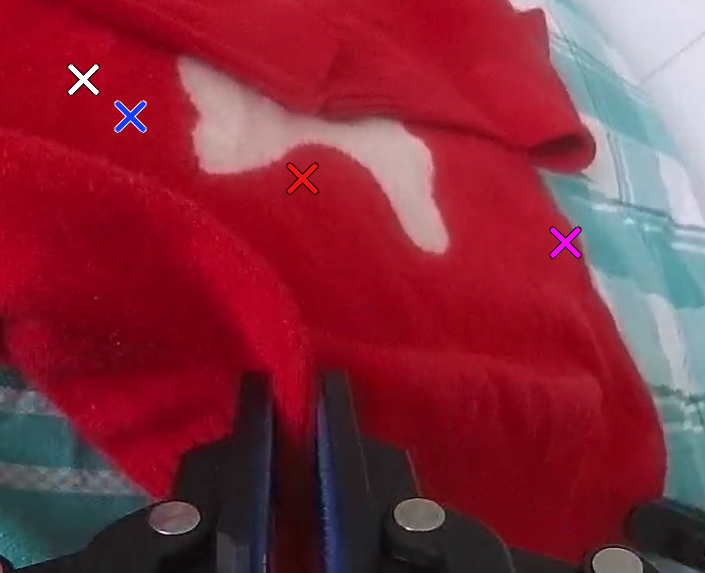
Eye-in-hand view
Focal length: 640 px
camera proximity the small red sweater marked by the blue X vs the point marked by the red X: small red sweater marked by the blue X
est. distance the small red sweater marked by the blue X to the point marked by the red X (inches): 2.4
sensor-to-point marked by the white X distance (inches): 6.5
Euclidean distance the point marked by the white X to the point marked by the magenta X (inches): 10.0
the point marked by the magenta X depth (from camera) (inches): 12.9
